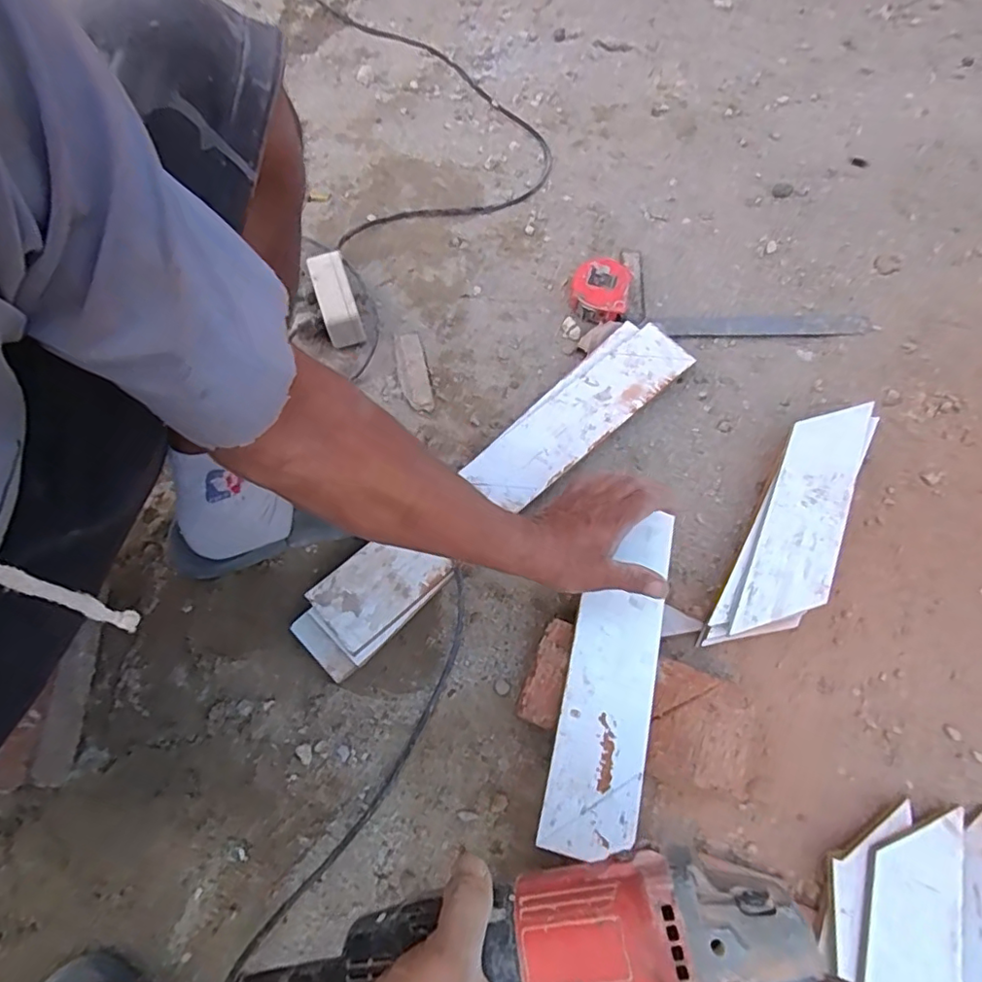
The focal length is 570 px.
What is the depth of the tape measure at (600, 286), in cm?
71.3
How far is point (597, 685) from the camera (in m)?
0.48
